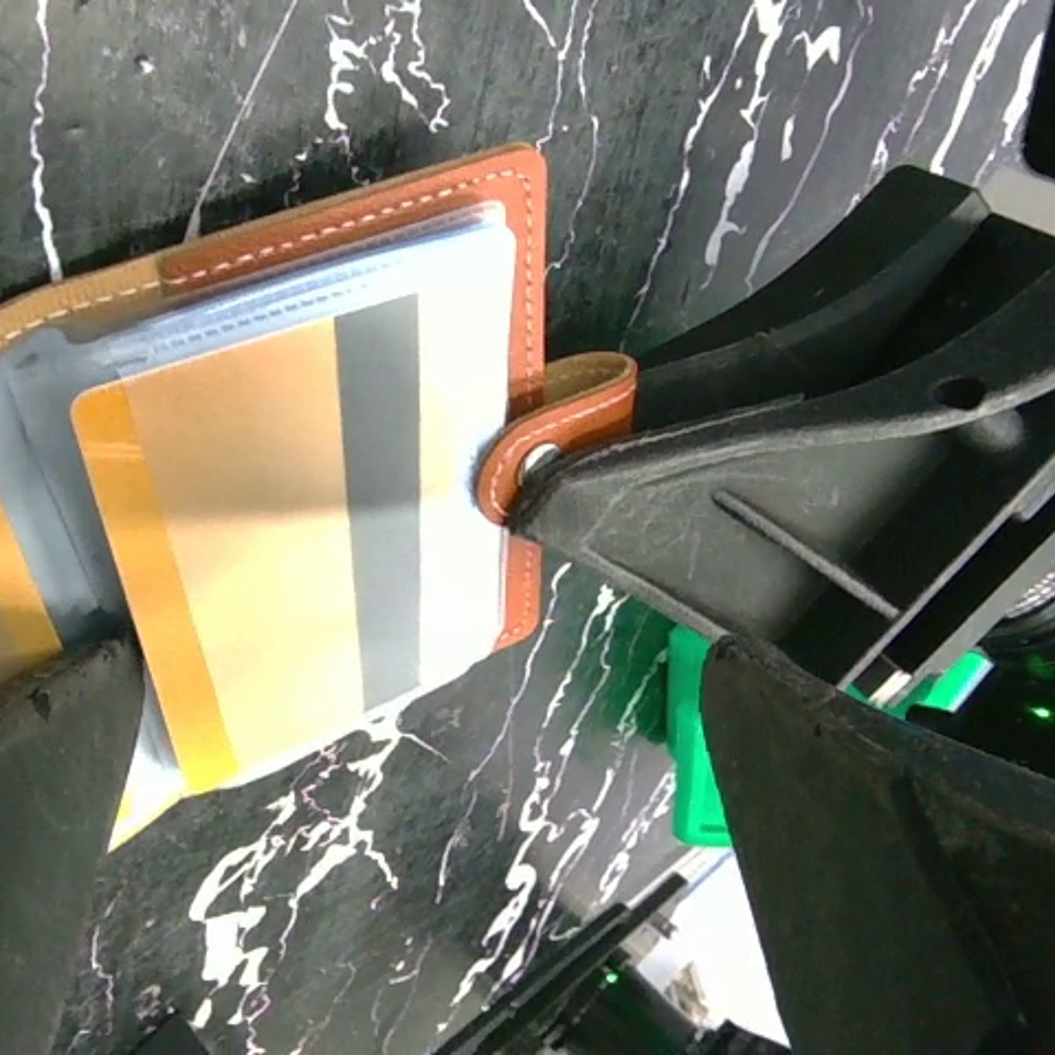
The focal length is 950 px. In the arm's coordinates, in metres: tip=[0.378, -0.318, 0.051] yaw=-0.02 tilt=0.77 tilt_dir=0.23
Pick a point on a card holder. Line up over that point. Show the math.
Card holder: pixel (179, 445)
Going straight down, the gripper lands at: (357, 602)
Offset right in the picture: about -0.024 m
Offset up in the picture: about 0.042 m
Picture right, in the arm's axes = (cos(yaw), sin(yaw)) = (cos(-0.02), sin(-0.02)) = (1.000, -0.020)
Picture up, in the arm's axes = (-sin(yaw), cos(yaw)) = (0.020, 1.000)
Move = offset right * picture right + offset up * picture up = -0.024 * (1.000, -0.020) + 0.042 * (0.020, 1.000) = (-0.023, 0.042) m
New position = tip + move = (0.378, -0.318) + (-0.023, 0.042) = (0.355, -0.276) m
Distance to move = sqrt((-0.023)^2 + 0.042^2) = 0.048 m
Already lined up (within 0.02 m)? 0.048 >= 0.02, so no
